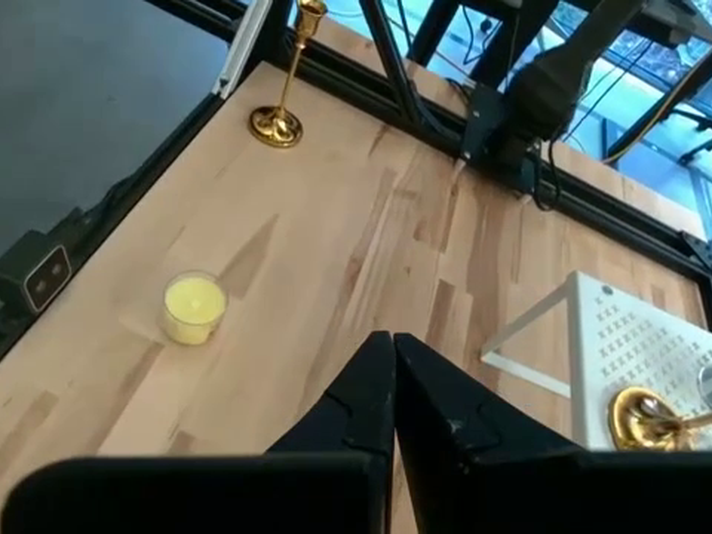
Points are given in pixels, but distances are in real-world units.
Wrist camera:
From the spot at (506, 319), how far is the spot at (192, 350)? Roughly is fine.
around 14in
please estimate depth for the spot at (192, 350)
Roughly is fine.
around 16in
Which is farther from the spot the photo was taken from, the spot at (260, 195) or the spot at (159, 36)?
the spot at (159, 36)
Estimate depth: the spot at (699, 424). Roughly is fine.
around 12in
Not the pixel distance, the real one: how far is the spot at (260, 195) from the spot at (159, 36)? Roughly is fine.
around 69in
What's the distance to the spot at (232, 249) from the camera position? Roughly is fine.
around 19in
